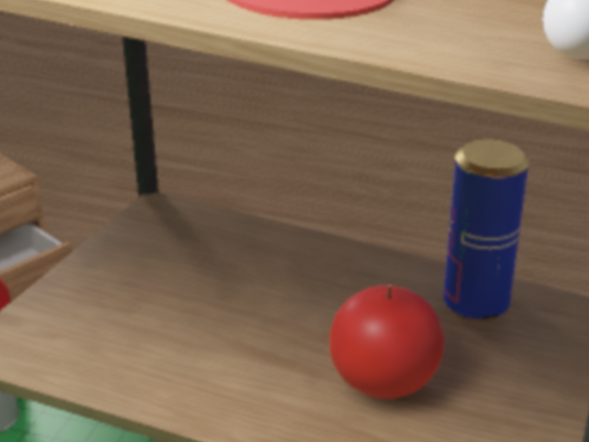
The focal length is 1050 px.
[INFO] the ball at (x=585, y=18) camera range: 49.0cm
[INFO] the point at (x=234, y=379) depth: 74.7cm
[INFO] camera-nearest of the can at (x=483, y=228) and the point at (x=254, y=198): The can at (x=483, y=228)
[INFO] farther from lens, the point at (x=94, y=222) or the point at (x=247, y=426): The point at (x=94, y=222)
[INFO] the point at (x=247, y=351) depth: 77.4cm
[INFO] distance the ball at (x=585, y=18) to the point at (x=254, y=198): 237.5cm
